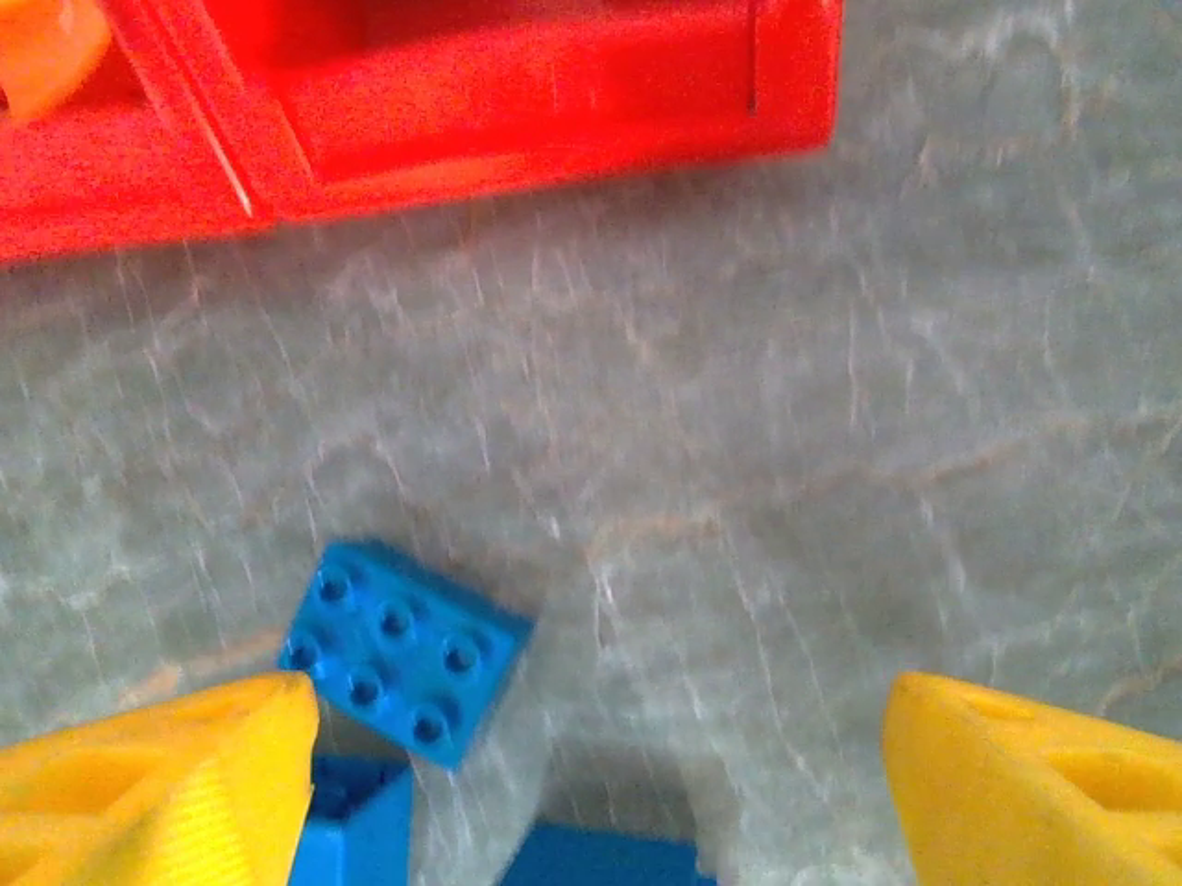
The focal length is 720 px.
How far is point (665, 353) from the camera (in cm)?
16.9
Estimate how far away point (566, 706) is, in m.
0.167
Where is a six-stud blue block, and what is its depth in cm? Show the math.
Position in the image: (403, 650)
Endpoints: (304, 598), (495, 699)
Size in the image = √((495 − 304)² + (699 − 598)²) = 216 px
Actual size ≈ 4.9 cm
Depth = focal length × actual size ÷ size in the image = 720 × 4.9 ÷ 216 = 16.3 cm
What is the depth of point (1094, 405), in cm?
15.1
